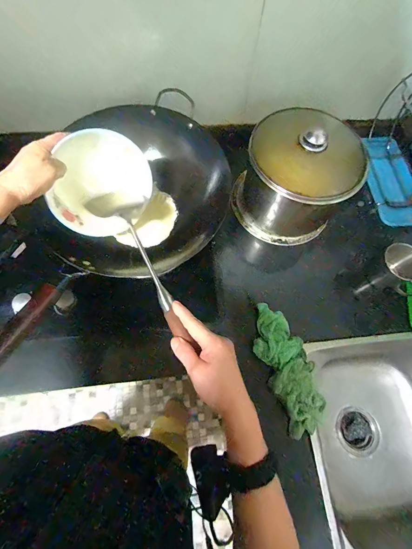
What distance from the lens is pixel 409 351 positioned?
630 mm

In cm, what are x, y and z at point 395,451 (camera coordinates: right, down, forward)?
(46.2, 43.3, 68.3)

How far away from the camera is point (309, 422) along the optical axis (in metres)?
0.51

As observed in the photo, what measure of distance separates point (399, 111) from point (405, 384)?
26.37 inches

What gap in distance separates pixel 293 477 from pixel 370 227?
582mm

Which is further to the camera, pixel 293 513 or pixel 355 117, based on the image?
pixel 355 117

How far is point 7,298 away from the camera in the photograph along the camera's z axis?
0.63 metres

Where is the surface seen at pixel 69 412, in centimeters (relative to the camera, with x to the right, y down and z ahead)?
(-58.1, 58.9, 119.4)

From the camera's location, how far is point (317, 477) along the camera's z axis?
50.8 centimetres

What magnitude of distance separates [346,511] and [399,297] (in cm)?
48.3

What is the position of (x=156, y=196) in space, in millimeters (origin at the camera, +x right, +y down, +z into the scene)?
(-104, -165, 590)

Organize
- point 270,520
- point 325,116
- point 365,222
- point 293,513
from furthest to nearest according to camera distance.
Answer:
point 365,222
point 325,116
point 293,513
point 270,520

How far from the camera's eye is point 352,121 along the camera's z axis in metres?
0.72

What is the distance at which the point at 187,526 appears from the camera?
14.59 inches

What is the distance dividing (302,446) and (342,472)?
0.868 ft

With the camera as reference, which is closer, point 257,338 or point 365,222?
point 257,338

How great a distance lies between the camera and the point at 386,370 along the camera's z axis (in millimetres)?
714

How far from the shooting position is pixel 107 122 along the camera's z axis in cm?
56.1

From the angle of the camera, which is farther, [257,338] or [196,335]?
[257,338]

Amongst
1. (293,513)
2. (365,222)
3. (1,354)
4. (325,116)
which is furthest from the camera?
(365,222)

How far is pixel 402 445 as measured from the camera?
2.243 feet

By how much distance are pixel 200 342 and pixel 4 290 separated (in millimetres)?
523

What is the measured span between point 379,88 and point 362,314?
0.52 metres
